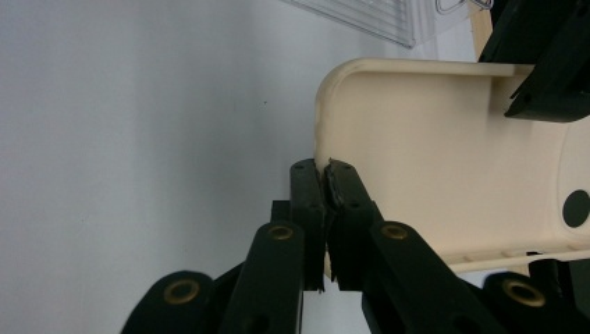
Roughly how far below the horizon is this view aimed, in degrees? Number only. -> 59
